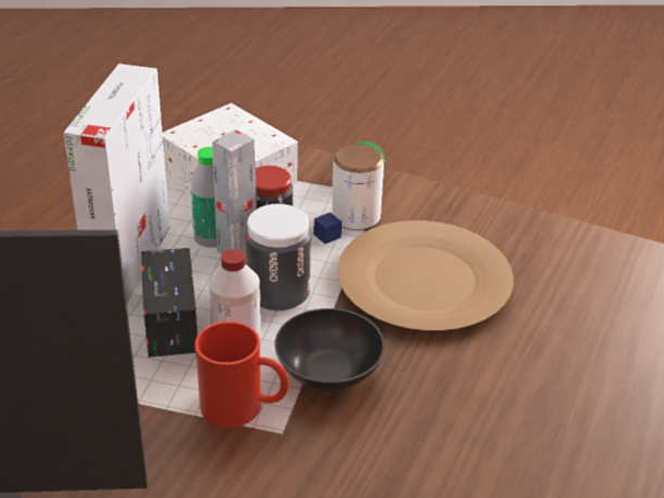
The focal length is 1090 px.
Work out how far the bowl near (329, 348) is from the camera's viewpoint. (Unit: metres)
=> 1.4 metres.
I'd like the distance from the camera to the spot at pixel (320, 215). (Unit: metres)
=> 1.7 metres.
For this image, determine the depth of the spot at pixel (451, 331). (Unit: metres)
=> 1.5 metres.
How far does the camera sit from the can near (357, 187)? (Unit: metres)
=> 1.6 metres.
From the camera's point of view, is the jar near (279, 255) more than 0.9 metres away? Write 1 for yes and 0 for no.
=> 1
Depth check: which is nearer the camera, the spot at pixel (366, 165) or the spot at pixel (152, 440)?
=> The spot at pixel (152, 440).
distance from camera to the mug near (232, 382)? (Unit: metres)
=> 1.3 metres.
